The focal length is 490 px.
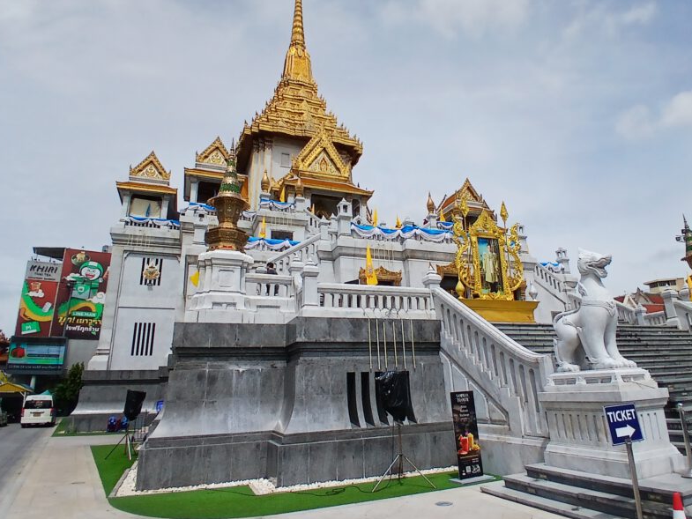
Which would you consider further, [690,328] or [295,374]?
[690,328]

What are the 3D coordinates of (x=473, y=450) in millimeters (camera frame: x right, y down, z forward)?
(2277, 3381, 8787)

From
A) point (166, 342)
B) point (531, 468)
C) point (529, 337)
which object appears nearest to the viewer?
point (531, 468)

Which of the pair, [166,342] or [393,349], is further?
[166,342]

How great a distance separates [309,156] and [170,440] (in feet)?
99.9

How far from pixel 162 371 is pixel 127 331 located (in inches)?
420

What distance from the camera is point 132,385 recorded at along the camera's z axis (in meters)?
25.1

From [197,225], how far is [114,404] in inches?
371

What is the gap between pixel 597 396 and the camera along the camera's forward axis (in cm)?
696

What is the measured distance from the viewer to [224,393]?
33.8ft

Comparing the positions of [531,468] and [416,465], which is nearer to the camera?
[531,468]

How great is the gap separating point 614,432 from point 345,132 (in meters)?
42.3

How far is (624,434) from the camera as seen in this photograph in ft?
18.6

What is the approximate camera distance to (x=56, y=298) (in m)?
49.9

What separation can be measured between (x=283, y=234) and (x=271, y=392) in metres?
19.0

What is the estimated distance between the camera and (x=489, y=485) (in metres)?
8.06

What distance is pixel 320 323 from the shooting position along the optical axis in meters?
10.4

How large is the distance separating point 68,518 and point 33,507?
1.39 meters

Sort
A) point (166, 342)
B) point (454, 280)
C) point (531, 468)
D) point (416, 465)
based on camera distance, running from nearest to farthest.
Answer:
point (531, 468), point (416, 465), point (454, 280), point (166, 342)

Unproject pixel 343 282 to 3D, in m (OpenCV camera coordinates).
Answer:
(-0.08, 0.90, 20.02)

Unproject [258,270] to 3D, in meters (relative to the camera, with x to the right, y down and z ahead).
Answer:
(-3.24, 0.41, 18.78)

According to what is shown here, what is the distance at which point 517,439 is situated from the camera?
28.2ft

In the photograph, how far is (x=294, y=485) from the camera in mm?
9163
